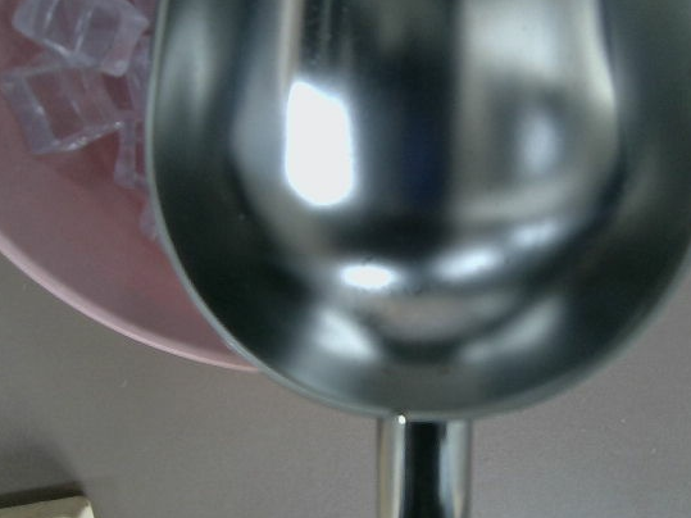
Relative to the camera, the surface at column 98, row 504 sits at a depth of 25.8cm.
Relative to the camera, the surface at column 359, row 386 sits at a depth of 11.5cm.
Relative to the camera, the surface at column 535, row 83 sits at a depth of 11.5cm.
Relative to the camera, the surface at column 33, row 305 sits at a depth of 24.2cm.
